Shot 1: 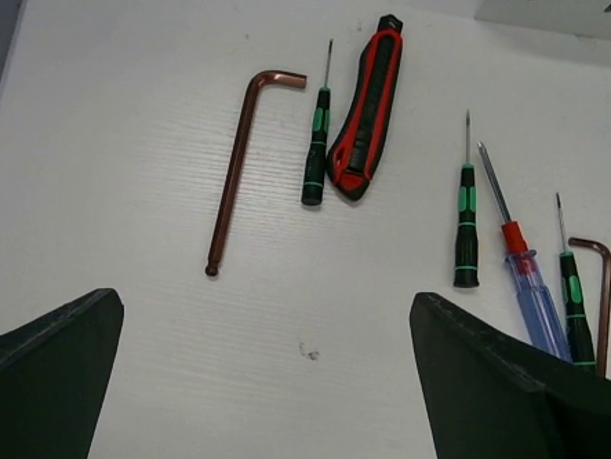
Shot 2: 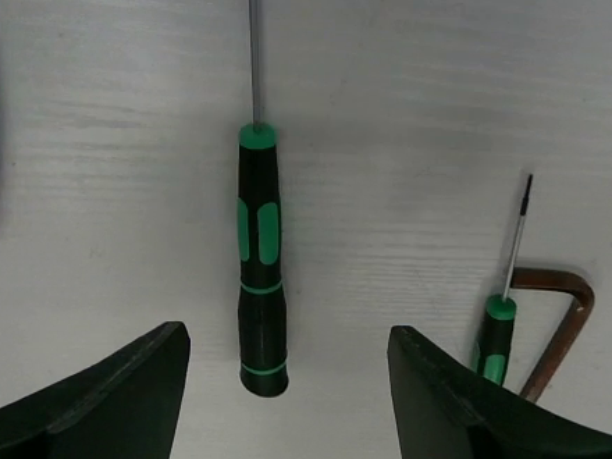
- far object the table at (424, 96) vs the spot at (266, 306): The spot at (266, 306)
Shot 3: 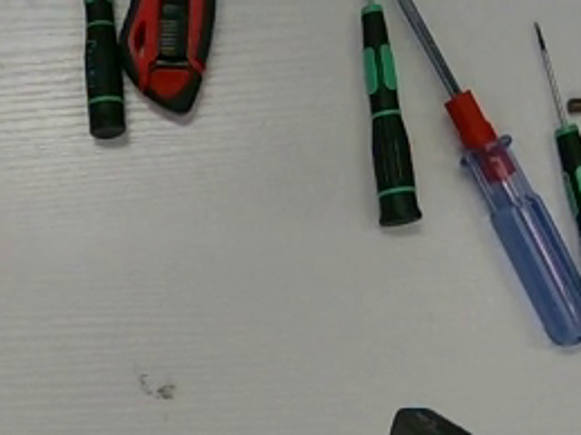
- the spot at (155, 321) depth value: 384 millimeters
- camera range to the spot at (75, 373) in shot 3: 377 millimeters
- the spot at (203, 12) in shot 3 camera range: 392 millimeters
